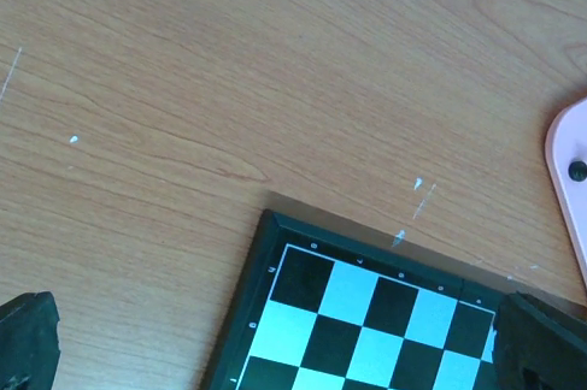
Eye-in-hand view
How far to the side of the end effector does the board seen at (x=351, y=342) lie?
Should be 1.8 in to the right.
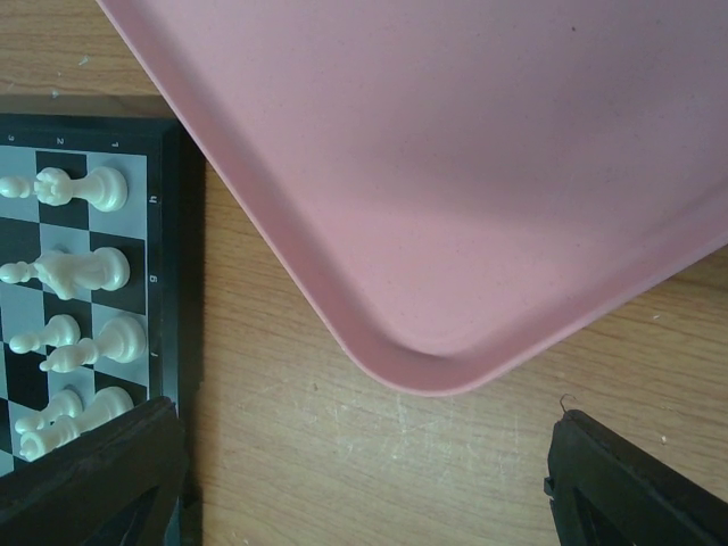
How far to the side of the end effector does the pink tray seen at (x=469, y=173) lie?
Should be 1.2 in to the right.
